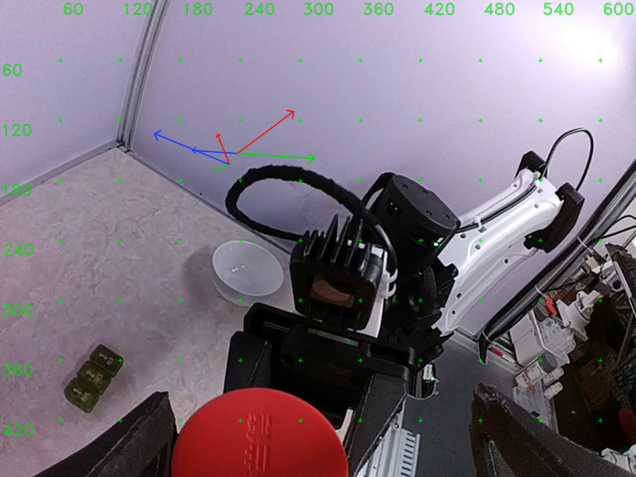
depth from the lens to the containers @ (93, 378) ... 340 mm.
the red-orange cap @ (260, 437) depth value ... 84 mm.
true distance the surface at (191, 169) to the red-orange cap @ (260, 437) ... 785 mm.
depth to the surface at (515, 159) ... 579 mm.
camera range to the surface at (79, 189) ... 569 mm.
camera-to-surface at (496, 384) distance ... 696 mm.
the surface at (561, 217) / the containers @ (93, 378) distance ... 606 mm.
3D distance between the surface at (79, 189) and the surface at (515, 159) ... 837 mm.
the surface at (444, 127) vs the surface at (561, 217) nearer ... The surface at (561, 217).
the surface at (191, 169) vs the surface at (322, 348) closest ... The surface at (322, 348).
